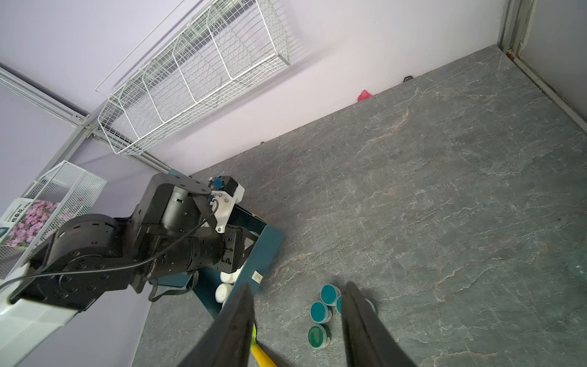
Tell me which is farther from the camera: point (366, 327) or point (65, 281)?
point (65, 281)

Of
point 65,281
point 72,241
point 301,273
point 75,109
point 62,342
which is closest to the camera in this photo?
point 65,281

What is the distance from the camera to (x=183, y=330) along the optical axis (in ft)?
1.826

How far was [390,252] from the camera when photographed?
0.405 m

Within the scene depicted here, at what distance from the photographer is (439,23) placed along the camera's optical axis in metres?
0.482

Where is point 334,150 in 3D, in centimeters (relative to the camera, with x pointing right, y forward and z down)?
(11.5, 59.2, -7.5)

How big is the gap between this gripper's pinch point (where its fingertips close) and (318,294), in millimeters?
386

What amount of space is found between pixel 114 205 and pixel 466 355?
0.980 meters

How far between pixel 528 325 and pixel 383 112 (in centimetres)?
46.7

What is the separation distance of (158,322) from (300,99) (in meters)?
0.763

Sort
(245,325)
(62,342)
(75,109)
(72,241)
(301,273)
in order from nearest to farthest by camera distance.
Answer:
(245,325) → (72,241) → (301,273) → (62,342) → (75,109)

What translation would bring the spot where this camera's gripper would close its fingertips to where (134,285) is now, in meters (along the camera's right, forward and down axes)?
(-0.175, 0.129, 0.058)

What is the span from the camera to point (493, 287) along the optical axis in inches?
12.41

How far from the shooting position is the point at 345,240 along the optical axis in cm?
45.7

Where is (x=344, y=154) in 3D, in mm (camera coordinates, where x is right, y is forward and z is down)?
(137, 570, -61)

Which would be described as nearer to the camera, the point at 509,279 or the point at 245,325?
the point at 245,325

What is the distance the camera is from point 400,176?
46.6 centimetres

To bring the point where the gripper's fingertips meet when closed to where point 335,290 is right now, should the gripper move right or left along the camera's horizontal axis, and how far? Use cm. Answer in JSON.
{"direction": "right", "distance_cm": 7.7}

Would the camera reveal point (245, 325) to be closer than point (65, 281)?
Yes

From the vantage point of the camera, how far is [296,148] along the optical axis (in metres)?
0.678

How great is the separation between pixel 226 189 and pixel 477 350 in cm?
43.5

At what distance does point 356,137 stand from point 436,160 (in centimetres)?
20.0

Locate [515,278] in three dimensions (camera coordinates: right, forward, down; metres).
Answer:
(0.330, 0.308, 0.140)

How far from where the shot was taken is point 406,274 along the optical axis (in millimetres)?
375

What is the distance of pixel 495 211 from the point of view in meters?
0.357

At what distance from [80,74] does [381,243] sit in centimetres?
89.0

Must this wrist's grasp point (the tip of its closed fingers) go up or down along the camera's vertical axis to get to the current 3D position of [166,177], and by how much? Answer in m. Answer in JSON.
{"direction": "up", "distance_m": 0.052}
